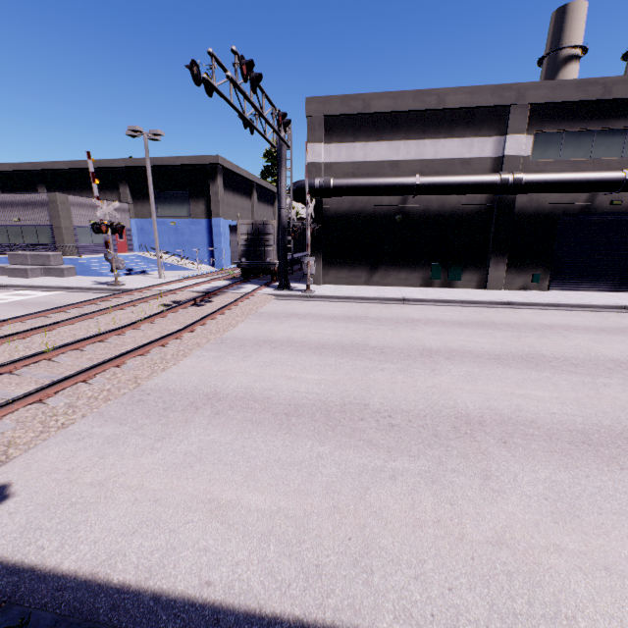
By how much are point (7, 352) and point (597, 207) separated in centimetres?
2647

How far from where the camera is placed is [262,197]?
44969 millimetres

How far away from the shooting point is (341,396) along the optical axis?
659 centimetres

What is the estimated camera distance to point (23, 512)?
3779 mm

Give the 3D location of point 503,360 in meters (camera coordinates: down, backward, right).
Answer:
(1.28, -8.62, 5.22)

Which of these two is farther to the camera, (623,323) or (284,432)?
(623,323)

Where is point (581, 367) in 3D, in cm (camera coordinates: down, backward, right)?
(139, -819, 697)

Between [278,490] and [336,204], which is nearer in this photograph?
[278,490]

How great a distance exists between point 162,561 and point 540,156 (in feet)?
74.9

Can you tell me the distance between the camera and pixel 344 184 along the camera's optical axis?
17797mm

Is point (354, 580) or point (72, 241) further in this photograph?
point (72, 241)

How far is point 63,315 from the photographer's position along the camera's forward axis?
41.4 ft

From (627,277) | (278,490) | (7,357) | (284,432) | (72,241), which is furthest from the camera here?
(72,241)

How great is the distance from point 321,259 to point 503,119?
1255 cm

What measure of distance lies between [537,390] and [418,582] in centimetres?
561

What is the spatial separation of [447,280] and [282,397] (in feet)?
52.5

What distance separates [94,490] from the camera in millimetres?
4121

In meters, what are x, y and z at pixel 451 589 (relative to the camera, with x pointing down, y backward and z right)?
(2.61, -2.98, 1.31)

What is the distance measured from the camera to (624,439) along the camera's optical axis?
524 centimetres

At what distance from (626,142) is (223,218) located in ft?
98.5

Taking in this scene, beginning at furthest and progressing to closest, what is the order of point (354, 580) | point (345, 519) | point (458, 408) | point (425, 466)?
point (458, 408)
point (425, 466)
point (345, 519)
point (354, 580)

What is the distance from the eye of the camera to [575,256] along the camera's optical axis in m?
18.3

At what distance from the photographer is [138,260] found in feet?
97.5
